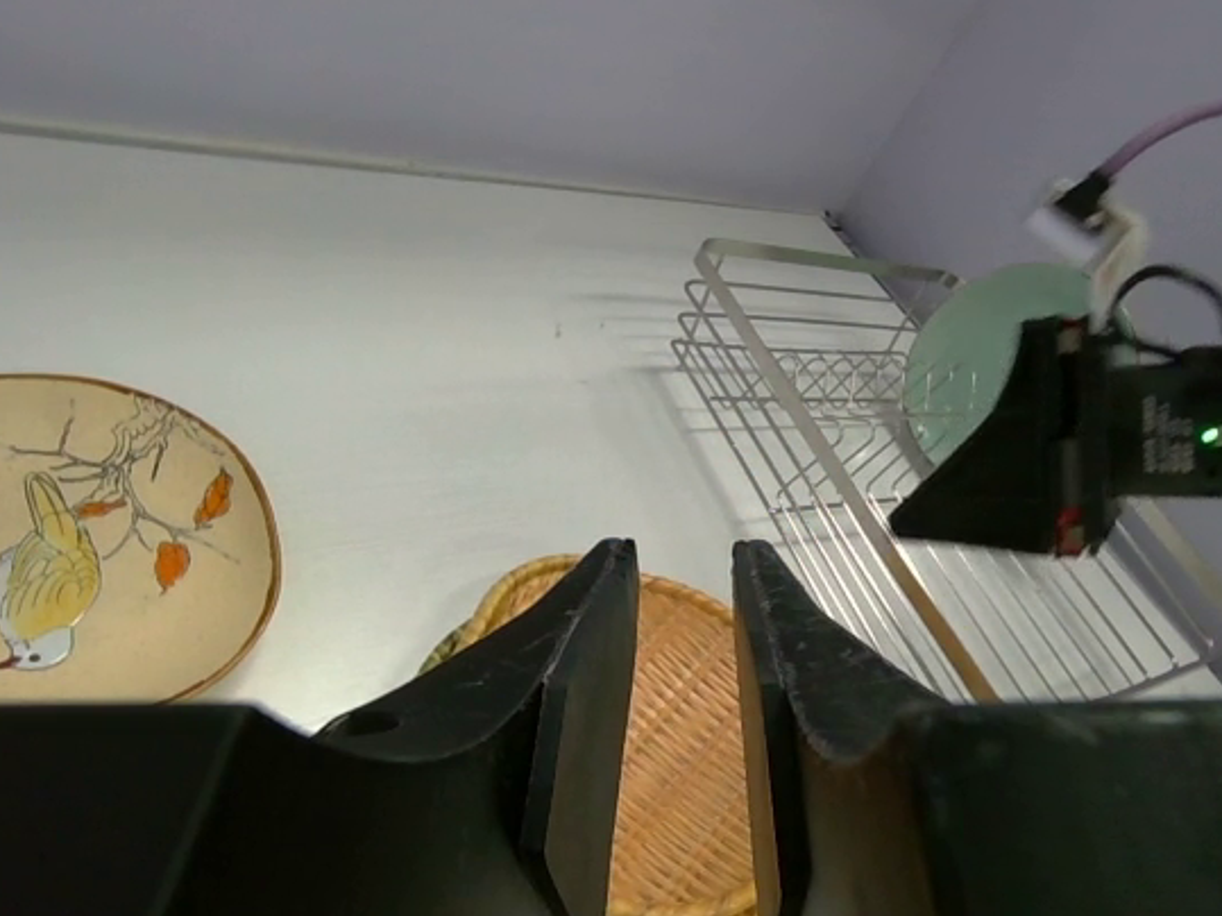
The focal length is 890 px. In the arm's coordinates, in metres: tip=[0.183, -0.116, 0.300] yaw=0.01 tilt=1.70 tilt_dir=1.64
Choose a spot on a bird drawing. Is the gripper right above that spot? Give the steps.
Bird drawing: at (46, 574)
Spot straight below the gripper: below the picture
Offset right in the picture ≈ -0.174 m
Offset up in the picture ≈ 0.145 m
Picture right, in the arm's axes = (cos(yaw), sin(yaw)) = (cos(0.01), sin(0.01)) = (1.000, 0.010)
Picture up, in the arm's axes = (-sin(yaw), cos(yaw)) = (-0.010, 1.000)
Move = offset right * picture right + offset up * picture up = -0.174 * (1.000, 0.010) + 0.145 * (-0.010, 1.000) = (-0.175, 0.143) m
Goal = tip + move = (0.183, -0.116) + (-0.175, 0.143) = (0.008, 0.027) m
Distance to move = sqrt((-0.175)^2 + 0.143^2) = 0.226 m
Lined up (within 0.02 m)? 0.226 >= 0.02, so no
